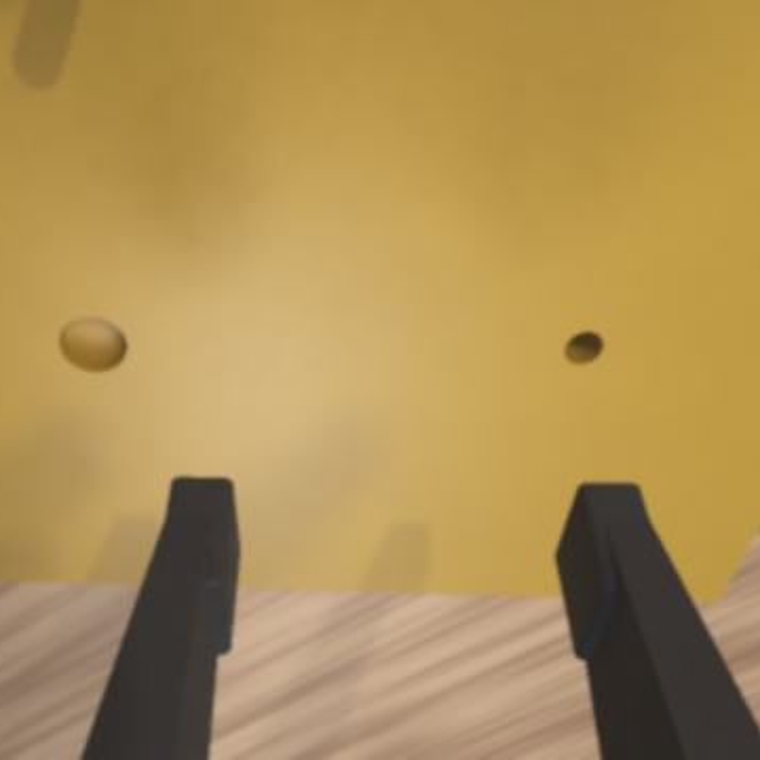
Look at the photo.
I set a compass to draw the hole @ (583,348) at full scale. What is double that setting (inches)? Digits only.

0.3

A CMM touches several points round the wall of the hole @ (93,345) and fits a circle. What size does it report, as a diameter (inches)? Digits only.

0.5

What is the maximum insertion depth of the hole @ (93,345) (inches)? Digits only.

0.2

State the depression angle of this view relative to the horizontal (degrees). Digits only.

54

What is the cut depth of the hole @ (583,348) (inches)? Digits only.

0.3

